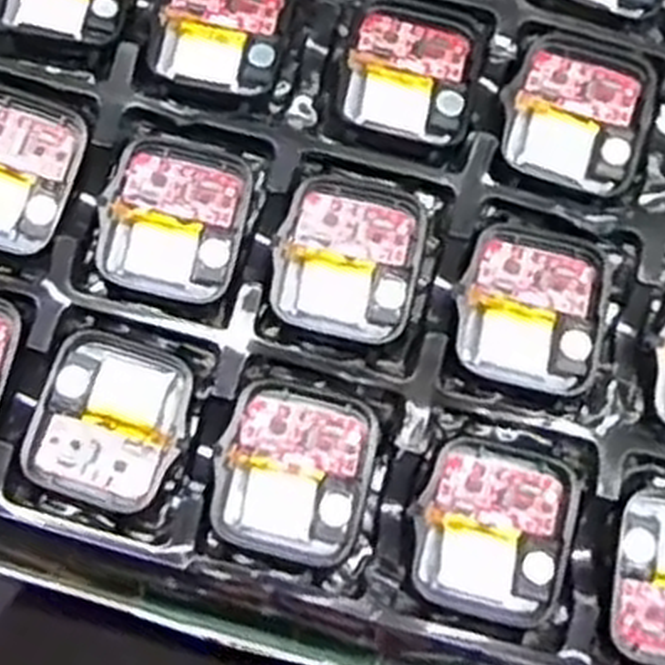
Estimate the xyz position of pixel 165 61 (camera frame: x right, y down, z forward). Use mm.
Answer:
(-46, -75, 290)

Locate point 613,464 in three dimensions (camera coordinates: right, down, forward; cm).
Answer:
(7.0, 3.3, 27.6)

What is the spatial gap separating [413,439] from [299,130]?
88 millimetres

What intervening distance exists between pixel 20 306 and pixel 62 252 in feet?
0.06

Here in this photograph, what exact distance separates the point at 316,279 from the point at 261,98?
0.05m

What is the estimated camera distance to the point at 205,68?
291mm

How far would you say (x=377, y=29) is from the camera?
30.0cm

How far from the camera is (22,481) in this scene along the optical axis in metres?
0.27

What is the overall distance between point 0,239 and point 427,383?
118 mm

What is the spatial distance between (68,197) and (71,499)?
0.08 metres

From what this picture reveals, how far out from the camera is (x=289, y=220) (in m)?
0.28

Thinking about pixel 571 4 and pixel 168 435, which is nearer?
pixel 168 435

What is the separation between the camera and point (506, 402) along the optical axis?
281 millimetres

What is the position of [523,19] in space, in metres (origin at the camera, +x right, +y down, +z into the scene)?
(0.053, -0.088, 0.304)

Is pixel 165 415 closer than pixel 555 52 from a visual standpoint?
Yes

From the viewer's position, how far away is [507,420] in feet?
0.92

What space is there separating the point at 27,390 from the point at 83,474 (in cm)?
2.6

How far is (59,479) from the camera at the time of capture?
10.49 inches

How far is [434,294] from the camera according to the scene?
289 millimetres

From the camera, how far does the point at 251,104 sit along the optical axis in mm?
291
